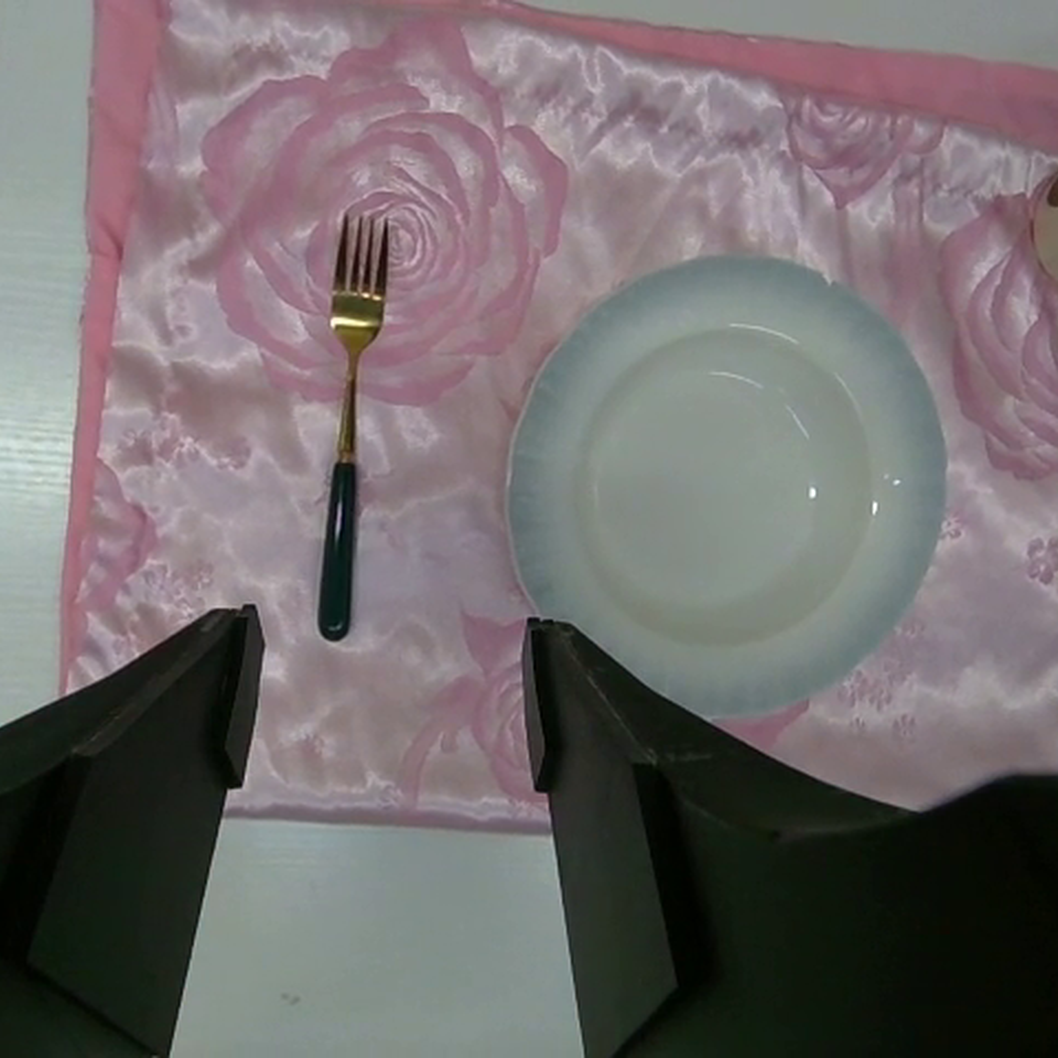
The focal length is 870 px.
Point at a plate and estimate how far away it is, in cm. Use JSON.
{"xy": [726, 457], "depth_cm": 42.1}
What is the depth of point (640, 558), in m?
0.422
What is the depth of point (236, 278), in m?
0.383
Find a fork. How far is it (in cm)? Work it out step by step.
Pixel: (360, 276)
Endpoints: (324, 637), (366, 218)
Apparent size = √((366 - 324)² + (637 - 218)²) = 421 px
Actual size ≈ 19.1 cm
Distance = focal length × actual size / apparent size = 870 × 19.1 / 421 = 39.5 cm
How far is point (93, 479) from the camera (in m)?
0.382
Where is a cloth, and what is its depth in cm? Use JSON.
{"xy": [545, 155], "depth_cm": 39.1}
